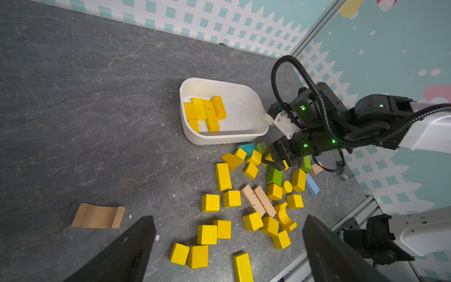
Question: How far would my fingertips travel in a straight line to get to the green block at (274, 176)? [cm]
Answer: 36.0 centimetres

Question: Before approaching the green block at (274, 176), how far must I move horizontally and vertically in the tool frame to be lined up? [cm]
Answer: 13.0 centimetres right, then 19.5 centimetres down

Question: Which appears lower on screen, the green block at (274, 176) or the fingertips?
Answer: the fingertips

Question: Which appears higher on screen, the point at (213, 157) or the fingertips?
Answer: the point at (213, 157)

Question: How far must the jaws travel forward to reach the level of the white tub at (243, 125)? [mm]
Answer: 394 millimetres

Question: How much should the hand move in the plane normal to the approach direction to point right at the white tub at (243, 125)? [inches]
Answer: 2.0 inches right, then 4.1 inches down

